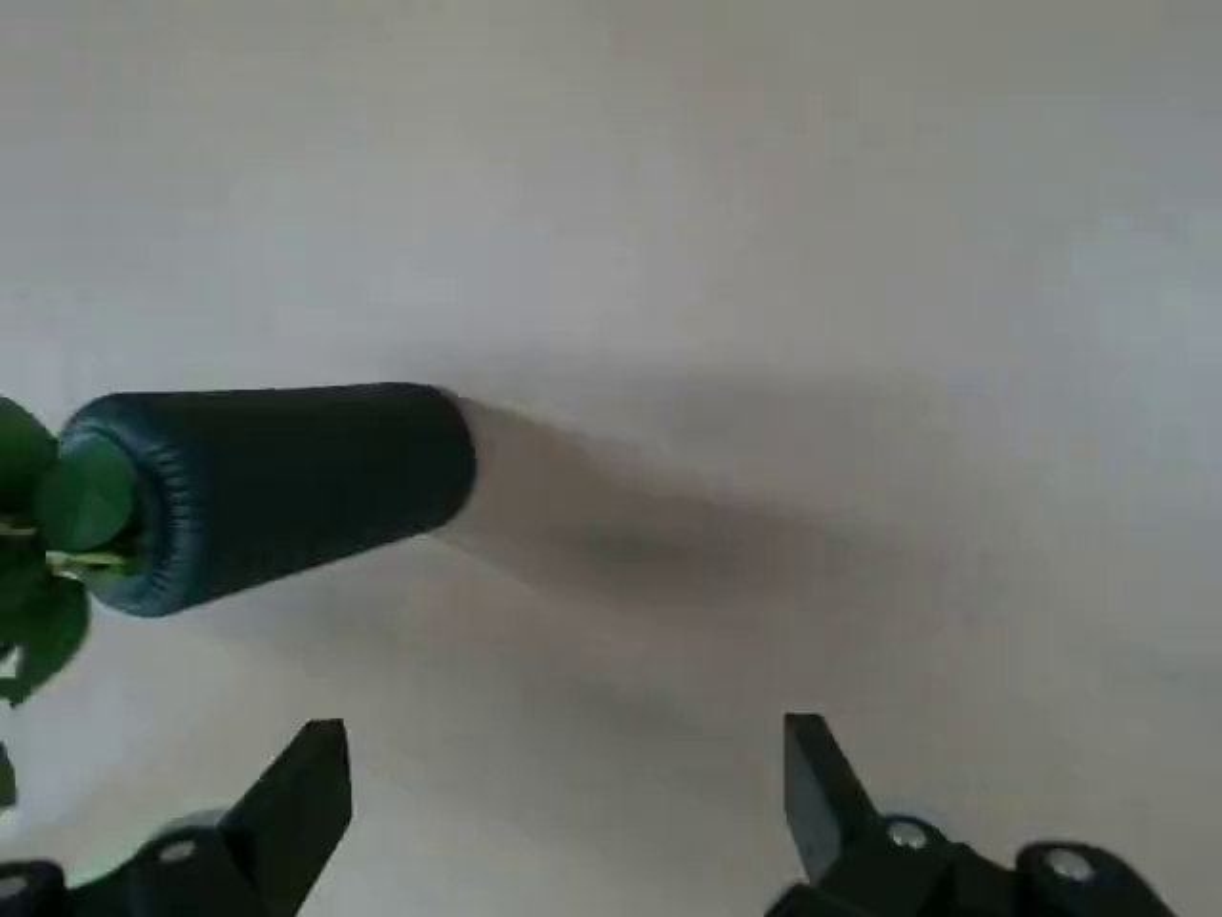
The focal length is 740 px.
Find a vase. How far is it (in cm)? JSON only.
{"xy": [285, 488], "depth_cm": 33.7}
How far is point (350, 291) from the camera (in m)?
0.493
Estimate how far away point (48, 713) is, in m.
0.715
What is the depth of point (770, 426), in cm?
38.7
